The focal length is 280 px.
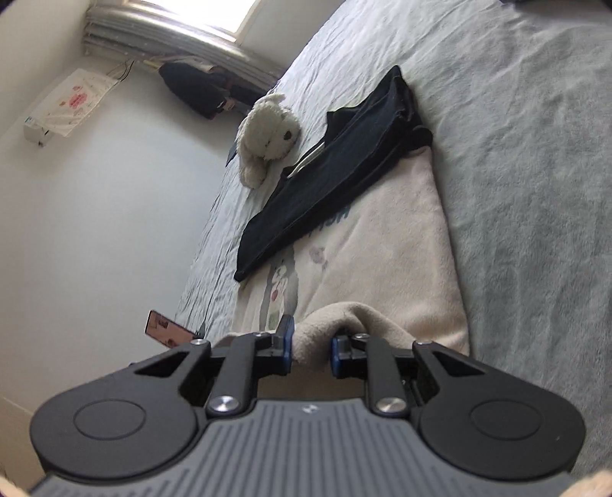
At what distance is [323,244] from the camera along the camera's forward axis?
30.6cm

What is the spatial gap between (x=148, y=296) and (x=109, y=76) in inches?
86.36

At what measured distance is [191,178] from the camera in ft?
7.153

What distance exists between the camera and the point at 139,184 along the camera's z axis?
1.902 metres

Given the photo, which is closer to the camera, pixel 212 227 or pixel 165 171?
pixel 212 227

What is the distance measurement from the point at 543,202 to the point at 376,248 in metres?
0.134

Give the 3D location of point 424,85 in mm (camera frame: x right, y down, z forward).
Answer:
(123, -178, 245)

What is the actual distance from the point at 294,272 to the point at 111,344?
1.811 metres

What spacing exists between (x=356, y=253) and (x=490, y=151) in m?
0.140

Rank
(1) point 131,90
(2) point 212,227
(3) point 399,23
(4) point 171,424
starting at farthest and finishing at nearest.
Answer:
(1) point 131,90 → (2) point 212,227 → (3) point 399,23 → (4) point 171,424

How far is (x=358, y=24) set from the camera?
0.560 m

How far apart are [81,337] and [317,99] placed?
76.02 inches

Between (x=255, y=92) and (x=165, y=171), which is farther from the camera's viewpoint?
(x=255, y=92)

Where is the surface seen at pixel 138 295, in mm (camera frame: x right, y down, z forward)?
(-1161, 287, 1694)

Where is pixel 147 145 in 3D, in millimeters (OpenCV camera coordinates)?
(-1362, -922, 2015)

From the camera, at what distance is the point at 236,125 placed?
2578mm

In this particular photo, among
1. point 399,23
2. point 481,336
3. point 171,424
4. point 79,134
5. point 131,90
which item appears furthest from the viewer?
point 131,90

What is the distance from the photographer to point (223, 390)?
0.204 ft

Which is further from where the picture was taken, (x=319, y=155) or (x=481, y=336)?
(x=319, y=155)

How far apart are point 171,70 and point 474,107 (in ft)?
9.290

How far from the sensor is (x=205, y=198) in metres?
2.204

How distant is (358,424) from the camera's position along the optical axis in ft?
0.162

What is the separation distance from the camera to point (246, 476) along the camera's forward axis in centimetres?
3.8
